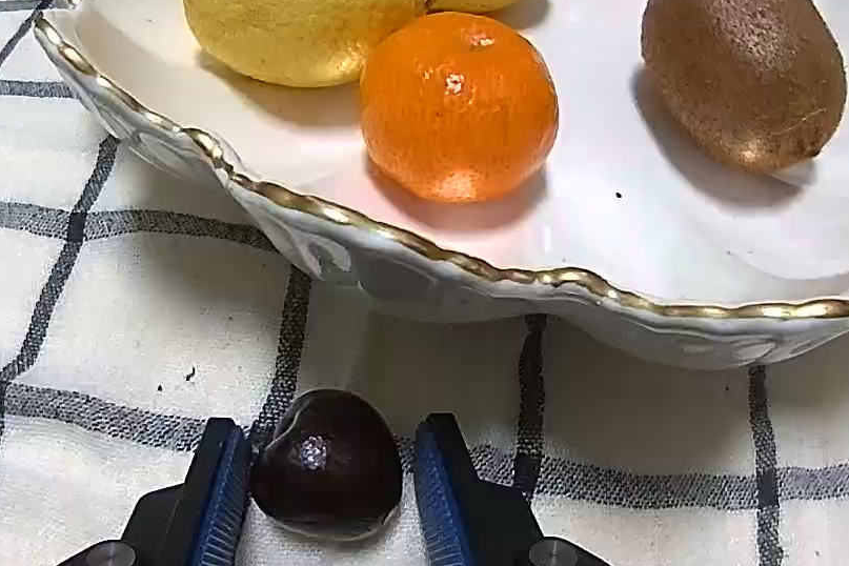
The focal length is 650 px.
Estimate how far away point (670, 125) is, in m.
0.169
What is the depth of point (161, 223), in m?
0.162
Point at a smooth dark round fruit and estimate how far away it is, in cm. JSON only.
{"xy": [331, 479], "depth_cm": 10.5}
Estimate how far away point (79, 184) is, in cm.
17.0
